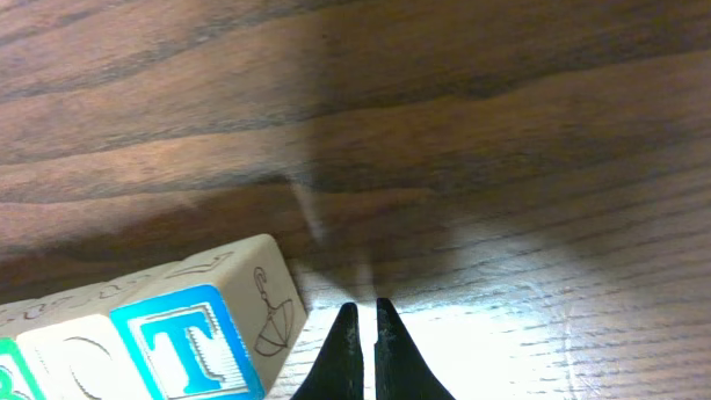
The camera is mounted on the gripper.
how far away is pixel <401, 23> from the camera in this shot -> The camera is 8.6cm from pixel <401, 23>.
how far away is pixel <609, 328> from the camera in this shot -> The camera is 9.5cm from pixel <609, 328>.
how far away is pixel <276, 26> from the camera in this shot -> The camera is 9.1cm from pixel <276, 26>.
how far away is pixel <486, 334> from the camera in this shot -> The camera is 10.1cm from pixel <486, 334>.
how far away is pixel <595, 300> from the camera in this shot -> The camera is 9.3cm from pixel <595, 300>.
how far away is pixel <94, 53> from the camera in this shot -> The camera is 10.2cm from pixel <94, 53>.
